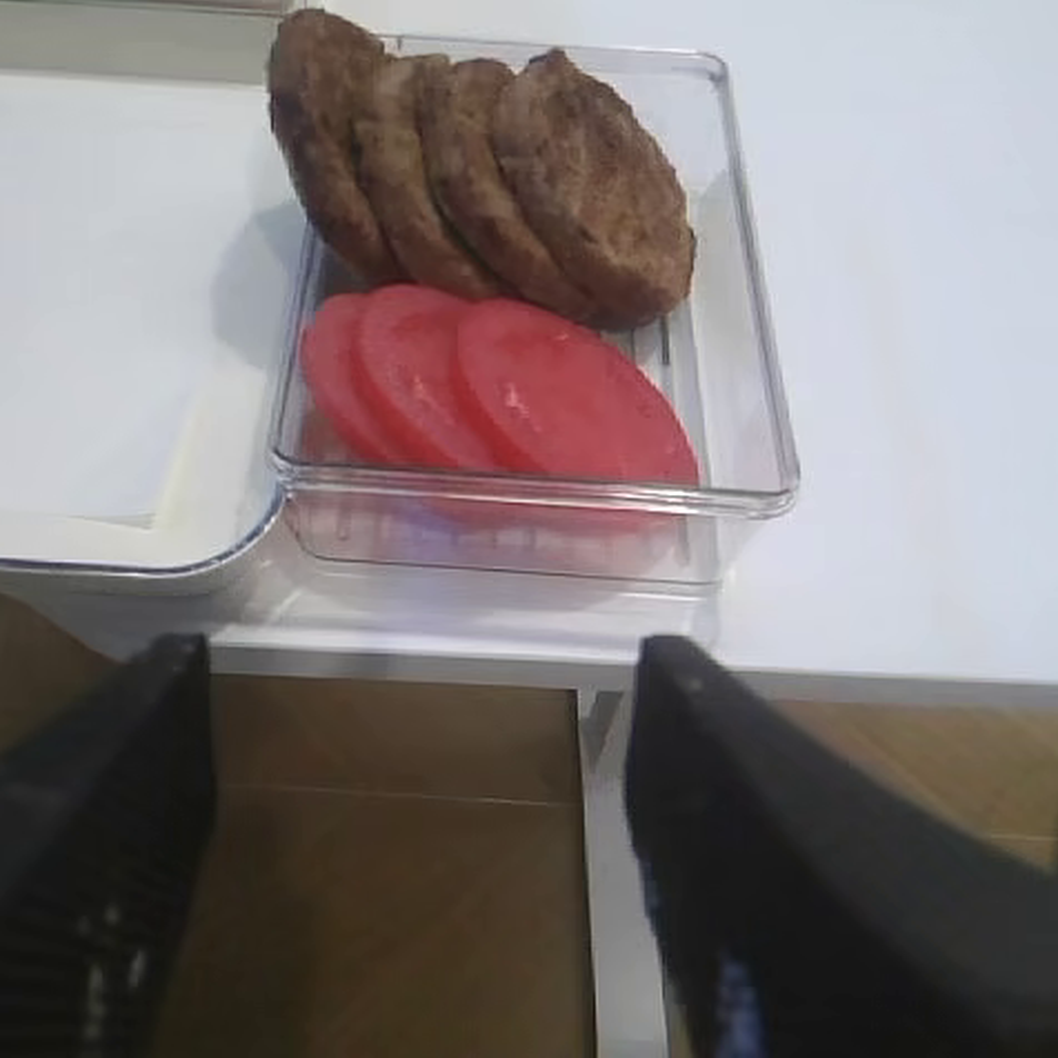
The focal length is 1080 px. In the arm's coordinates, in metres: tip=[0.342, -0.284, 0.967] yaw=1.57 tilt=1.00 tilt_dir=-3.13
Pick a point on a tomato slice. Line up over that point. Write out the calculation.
Tomato slice: at (559, 401)
Spot straight below the gripper: (436, 989)
Offset right in the picture ≈ 0.035 m
Offset up in the picture ≈ 0.144 m
Picture right, in the arm's axes = (cos(yaw), sin(yaw)) = (cos(1.57), sin(1.57)) = (0.001, 1.000)
Picture up, in the arm's axes = (-sin(yaw), cos(yaw)) = (-1.000, 0.001)
Move = offset right × picture right + offset up × picture up = 0.035 × (0.001, 1.000) + 0.144 × (-1.000, 0.001) = (-0.144, 0.035) m
New position = tip + move = (0.342, -0.284) + (-0.144, 0.035) = (0.198, -0.249) m
Length of the move = √((-0.144)² + 0.035²) = 0.148 m
Lined up to begin with (within 0.02 m)? 0.148 ≥ 0.02, so no
